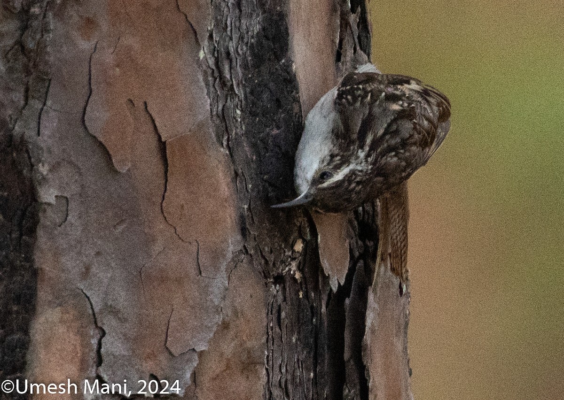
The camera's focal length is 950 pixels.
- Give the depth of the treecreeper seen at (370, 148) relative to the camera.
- about 37.1 centimetres
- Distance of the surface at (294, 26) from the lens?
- about 34.5 centimetres
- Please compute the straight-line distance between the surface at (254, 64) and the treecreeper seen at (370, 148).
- about 6.4 centimetres
